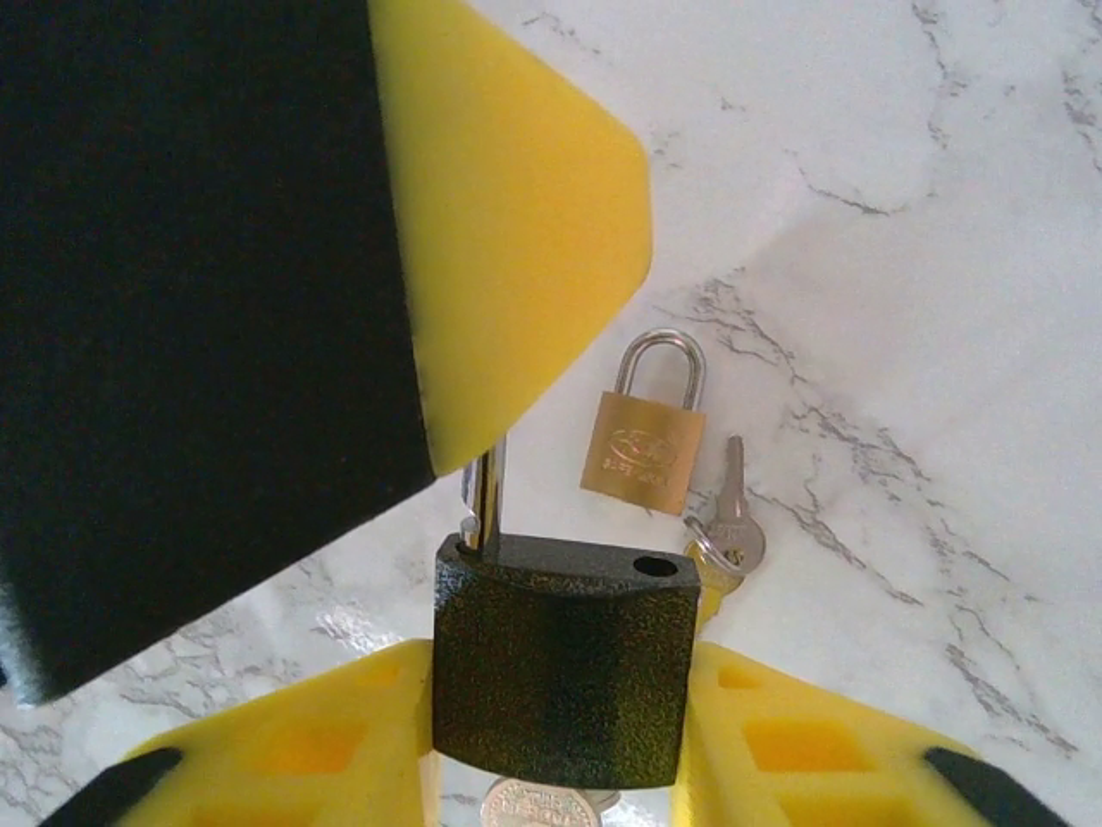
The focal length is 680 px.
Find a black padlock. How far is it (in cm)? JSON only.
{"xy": [569, 691], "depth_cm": 8.0}
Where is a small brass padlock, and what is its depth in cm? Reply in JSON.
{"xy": [641, 445], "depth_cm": 15.6}
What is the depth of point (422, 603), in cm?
17.8
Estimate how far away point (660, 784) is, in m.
0.083
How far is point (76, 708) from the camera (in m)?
0.205
